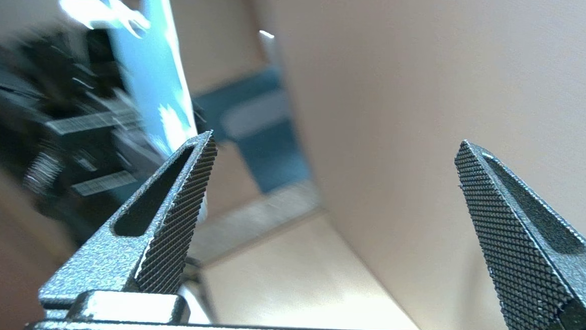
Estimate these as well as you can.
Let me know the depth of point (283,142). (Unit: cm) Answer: Roughly 190.5 cm
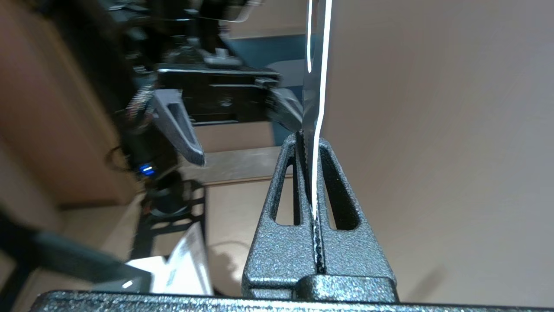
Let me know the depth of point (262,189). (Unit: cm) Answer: Roughly 139.9 cm
